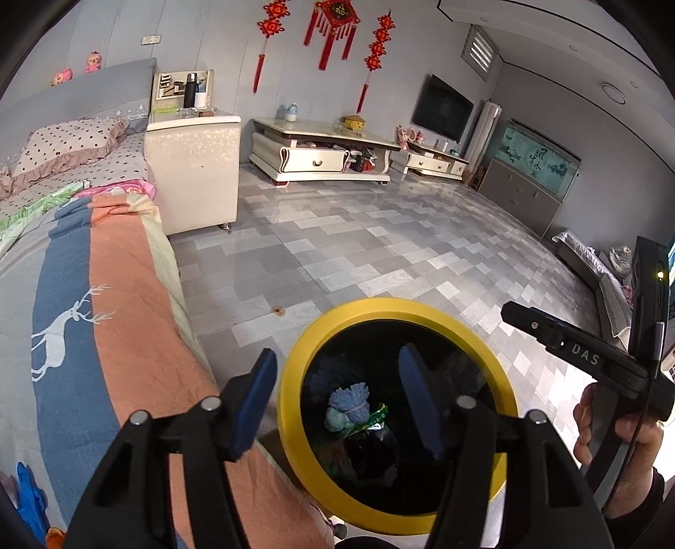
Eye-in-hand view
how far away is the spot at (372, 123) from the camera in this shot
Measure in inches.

104.3

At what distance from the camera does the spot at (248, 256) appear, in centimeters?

115.8

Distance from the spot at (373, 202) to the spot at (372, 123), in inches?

56.0

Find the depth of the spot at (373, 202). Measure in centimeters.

203.1

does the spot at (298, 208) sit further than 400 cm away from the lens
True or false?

False

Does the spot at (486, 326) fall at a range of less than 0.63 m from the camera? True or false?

False

